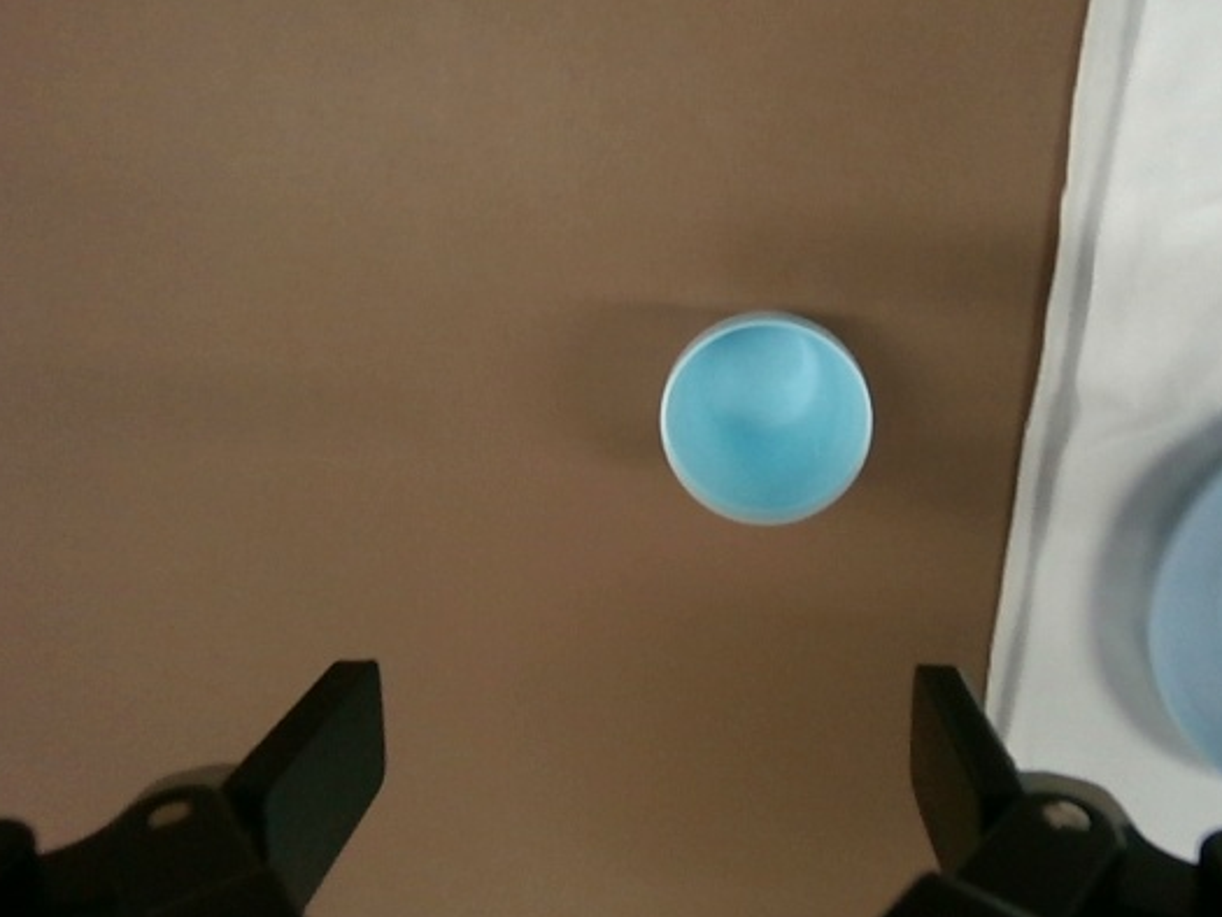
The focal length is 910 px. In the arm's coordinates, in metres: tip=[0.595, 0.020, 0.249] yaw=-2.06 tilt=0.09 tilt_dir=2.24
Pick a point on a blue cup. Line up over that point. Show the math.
Blue cup: pixel (766, 410)
Where the gripper would land: (695, 449)
Error right in the image ≈ 0.029 m
Error up in the image ≈ 0.004 m
Image right, in the arm's axes = (cos(yaw), sin(yaw)) = (cos(-2.06), sin(-2.06)) = (-0.470, -0.883)
Image up, in the arm's axes = (-sin(yaw), cos(yaw)) = (0.883, -0.470)
Move = error right × image right + error up × image up = 0.029 × (-0.470, -0.883) + 0.004 × (0.883, -0.470) = (-0.010, -0.027) m
New position = tip + move = (0.595, 0.020) + (-0.010, -0.027) = (0.585, -0.007) m
Length of the move = √((-0.010)² + (-0.027)²) = 0.029 m
Lined up before the move (within 0.02 m)? 0.029 ≥ 0.02, so no
